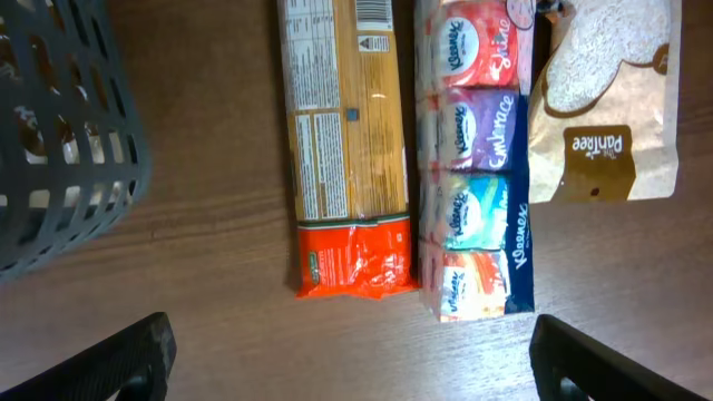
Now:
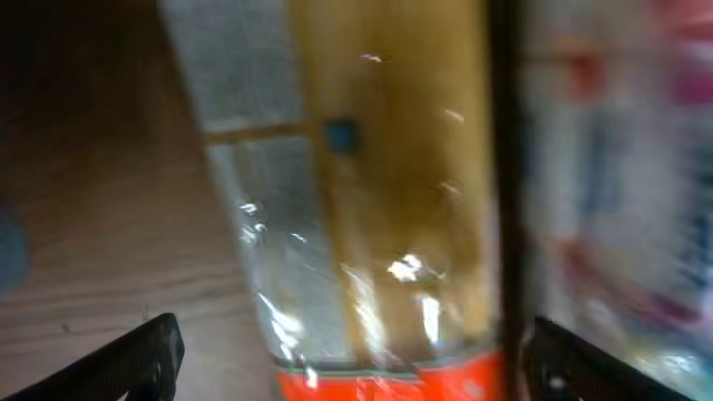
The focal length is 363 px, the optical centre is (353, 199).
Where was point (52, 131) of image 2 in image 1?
[191, 112]
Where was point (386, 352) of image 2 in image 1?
[363, 212]
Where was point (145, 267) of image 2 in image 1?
[222, 192]
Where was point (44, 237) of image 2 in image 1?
[161, 172]
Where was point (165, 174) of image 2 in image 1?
[249, 138]
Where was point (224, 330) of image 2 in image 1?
[262, 233]
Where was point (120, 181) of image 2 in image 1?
[222, 140]
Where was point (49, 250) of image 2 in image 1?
[161, 180]
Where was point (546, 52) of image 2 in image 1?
[422, 96]
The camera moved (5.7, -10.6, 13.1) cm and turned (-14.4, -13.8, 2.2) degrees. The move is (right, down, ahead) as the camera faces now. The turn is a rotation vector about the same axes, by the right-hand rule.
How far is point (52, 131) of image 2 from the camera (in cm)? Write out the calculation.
In image 1: (191, 112)
Lens distortion: small
Corrected for the turn = (191, 112) rotated by (14.4, 13.8, -2.2) degrees = (273, 23)
Disparity in x = 273 - 52 = 221 px
Pixels from centre = 273 - 353 = -80 px
Depth = (focal length * move right - pixels from centre * move ahead) / disparity = (363 * 5.7 - (-80) * 13.1) / 221 = (2069.1 - (-1048)) / 221 = 3117.1 / 221 = 14.1 cm
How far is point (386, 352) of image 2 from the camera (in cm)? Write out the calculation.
In image 1: (363, 212)
Lens distortion: small
Corrected for the turn = (363, 212) rotated by (14.4, 13.8, -2.2) degrees = (453, 116)
Disparity in y = 116 - 352 = -236 px
Pixels from centre = 116 - 199 = -83 px
Depth = (focal length * move down - pixels from centre * move ahead) / disparity = (363 * (-10.6) - (-83) * 13.1) / (-236) = (-3847.8 - (-1087.3)) / (-236) = -2760.5 / (-236) = 11.7 cm
